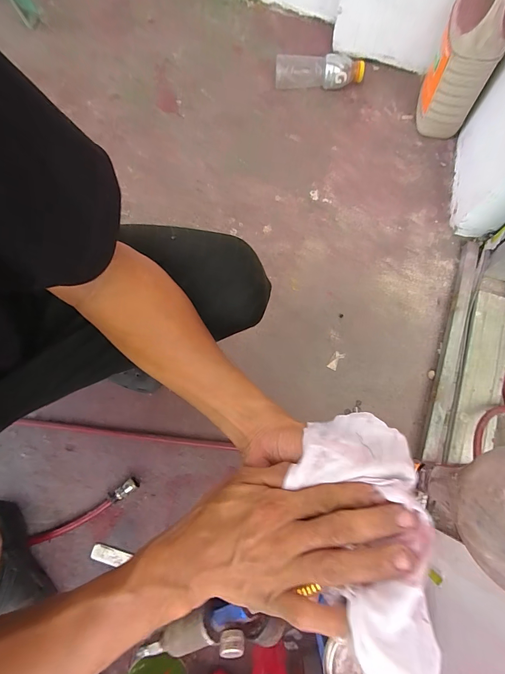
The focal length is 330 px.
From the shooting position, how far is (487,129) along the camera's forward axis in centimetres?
70.5

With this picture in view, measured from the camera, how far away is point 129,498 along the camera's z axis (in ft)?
1.967

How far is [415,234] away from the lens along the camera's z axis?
734 mm

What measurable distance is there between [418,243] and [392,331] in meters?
0.225

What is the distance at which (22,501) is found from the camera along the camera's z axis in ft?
2.013

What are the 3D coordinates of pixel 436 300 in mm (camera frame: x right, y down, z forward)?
(401, -75, 685)

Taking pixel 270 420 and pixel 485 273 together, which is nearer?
pixel 270 420

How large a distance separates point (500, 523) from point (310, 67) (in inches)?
39.30

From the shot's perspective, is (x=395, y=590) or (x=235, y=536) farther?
(x=235, y=536)

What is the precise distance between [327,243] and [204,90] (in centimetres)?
54.4

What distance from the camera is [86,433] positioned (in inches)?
25.08

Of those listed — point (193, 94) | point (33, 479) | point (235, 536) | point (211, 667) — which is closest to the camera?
point (235, 536)

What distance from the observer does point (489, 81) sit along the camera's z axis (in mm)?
667

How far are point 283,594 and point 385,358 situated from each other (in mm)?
518

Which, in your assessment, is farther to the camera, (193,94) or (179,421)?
(193,94)

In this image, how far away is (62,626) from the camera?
0.747 ft

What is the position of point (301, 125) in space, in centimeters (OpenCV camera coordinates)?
(12.7, -52.6, 83.9)

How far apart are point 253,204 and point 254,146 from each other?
0.167 m

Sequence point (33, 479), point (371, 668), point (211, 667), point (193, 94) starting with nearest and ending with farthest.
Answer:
point (371, 668) < point (211, 667) < point (33, 479) < point (193, 94)

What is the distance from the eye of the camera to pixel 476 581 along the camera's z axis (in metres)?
0.390

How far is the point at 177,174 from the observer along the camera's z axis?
81.6 cm

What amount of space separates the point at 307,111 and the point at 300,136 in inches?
3.45

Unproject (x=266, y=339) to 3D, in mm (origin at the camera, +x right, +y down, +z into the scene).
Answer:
(33, 9, 683)
